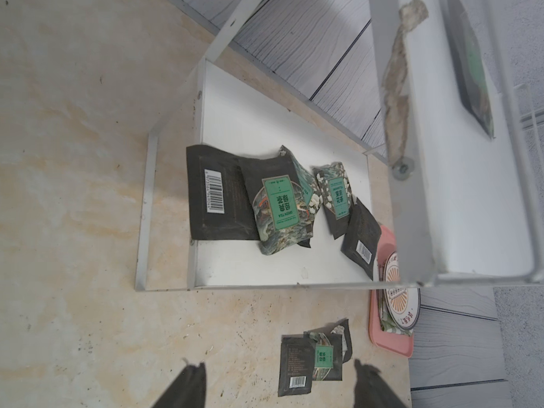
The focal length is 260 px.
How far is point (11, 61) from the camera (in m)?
0.281
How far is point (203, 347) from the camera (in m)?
0.364
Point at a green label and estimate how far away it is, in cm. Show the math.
Location: (278, 186)
Endpoints: (276, 177), (288, 226)
Span in the image = √((288 − 276)² + (226 − 177)²) = 50 px
Actual span ≈ 4.8 cm
Depth = focal length × actual span / span in the image = 260 × 4.8 / 50 = 25.0 cm
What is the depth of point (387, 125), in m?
0.099
